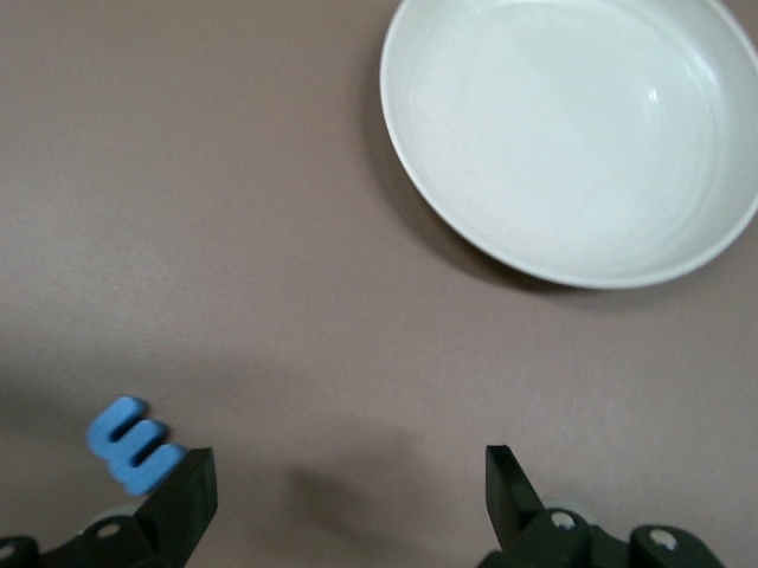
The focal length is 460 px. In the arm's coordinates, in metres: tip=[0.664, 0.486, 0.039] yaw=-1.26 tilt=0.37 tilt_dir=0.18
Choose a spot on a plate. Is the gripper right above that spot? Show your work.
Plate: at (577, 135)
Going straight down, the gripper lands at: (352, 443)
Gap right in the image ~ 0.120 m
Gap up in the image ~ 0.154 m
Image right, in the arm's axes = (cos(yaw), sin(yaw)) = (cos(-1.26), sin(-1.26)) = (0.306, -0.952)
Image up, in the arm's axes = (-sin(yaw), cos(yaw)) = (0.952, 0.306)
Move = gap right * image right + gap up * image up = 0.120 * (0.306, -0.952) + 0.154 * (0.952, 0.306) = (0.183, -0.067) m
Goal = tip + move = (0.664, 0.486) + (0.183, -0.067) = (0.847, 0.419) m
Distance to move = sqrt(0.183**2 + (-0.067)**2) = 0.195 m
Lined up (within 0.02 m)? 0.195 >= 0.02, so no
